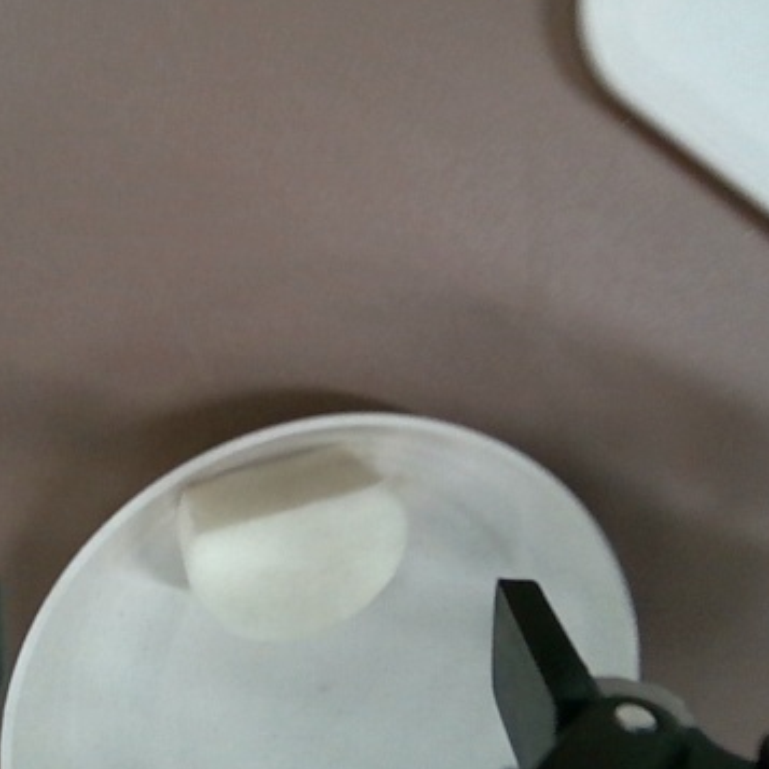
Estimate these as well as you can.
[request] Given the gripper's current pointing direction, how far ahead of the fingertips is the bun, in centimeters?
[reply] About 9.2 cm
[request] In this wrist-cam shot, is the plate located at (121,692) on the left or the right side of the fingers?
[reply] Left
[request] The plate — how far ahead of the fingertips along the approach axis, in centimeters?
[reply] About 8.7 cm
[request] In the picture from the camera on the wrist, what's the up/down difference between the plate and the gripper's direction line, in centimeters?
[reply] 6.3 cm down
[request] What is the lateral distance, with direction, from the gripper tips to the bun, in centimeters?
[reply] 0.8 cm right
